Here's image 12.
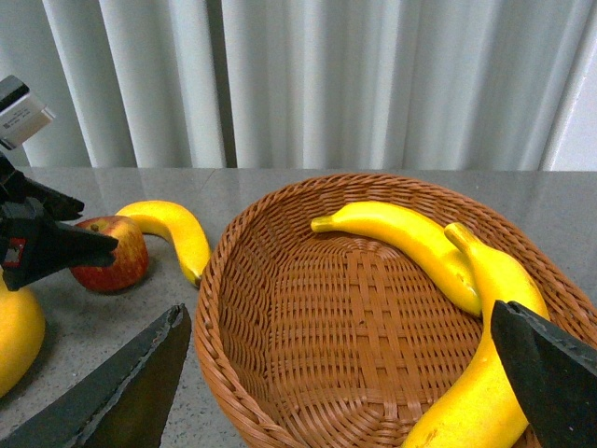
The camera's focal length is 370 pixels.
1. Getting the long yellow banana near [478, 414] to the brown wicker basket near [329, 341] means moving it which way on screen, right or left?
Left.
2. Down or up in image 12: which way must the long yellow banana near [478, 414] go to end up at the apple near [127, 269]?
Up.
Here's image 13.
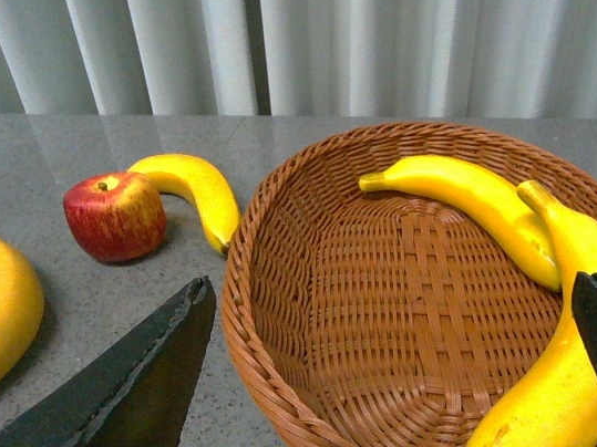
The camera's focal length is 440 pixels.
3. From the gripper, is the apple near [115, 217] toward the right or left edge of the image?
Left.
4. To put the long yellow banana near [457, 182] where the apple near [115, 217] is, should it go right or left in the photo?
Left.
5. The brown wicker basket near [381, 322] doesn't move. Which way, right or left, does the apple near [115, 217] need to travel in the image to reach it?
Right.
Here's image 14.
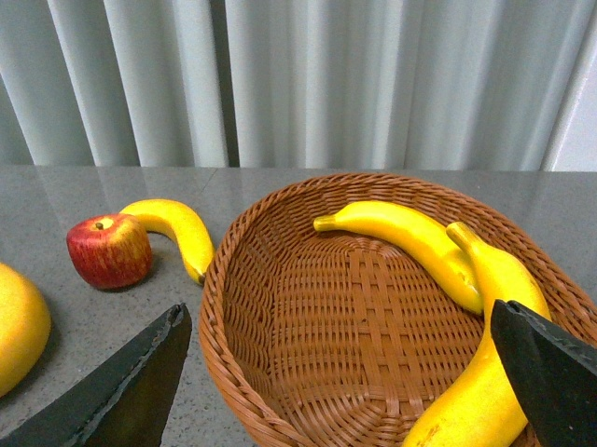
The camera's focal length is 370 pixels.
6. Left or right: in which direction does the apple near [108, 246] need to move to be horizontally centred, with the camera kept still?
Right.
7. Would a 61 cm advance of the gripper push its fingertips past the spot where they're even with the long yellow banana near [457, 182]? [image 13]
Yes.
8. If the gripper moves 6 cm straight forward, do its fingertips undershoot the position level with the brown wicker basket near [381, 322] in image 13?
Yes.
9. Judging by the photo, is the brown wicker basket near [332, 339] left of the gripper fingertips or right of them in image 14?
Right.
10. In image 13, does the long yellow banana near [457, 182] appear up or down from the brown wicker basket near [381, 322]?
Up.
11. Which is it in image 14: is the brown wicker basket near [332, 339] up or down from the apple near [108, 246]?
Down.
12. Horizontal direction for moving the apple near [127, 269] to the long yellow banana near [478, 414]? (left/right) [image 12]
Right.
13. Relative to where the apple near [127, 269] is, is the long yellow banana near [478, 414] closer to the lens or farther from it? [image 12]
Closer.
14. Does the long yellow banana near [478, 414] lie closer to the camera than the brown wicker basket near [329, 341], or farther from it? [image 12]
Closer.
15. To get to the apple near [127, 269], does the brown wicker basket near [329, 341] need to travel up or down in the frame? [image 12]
Up.
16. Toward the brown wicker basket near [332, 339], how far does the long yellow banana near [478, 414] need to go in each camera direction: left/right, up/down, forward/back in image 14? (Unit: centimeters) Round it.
6 cm to the left / 1 cm up / 10 cm forward.
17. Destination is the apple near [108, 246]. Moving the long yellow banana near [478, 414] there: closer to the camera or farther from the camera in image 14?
Farther.
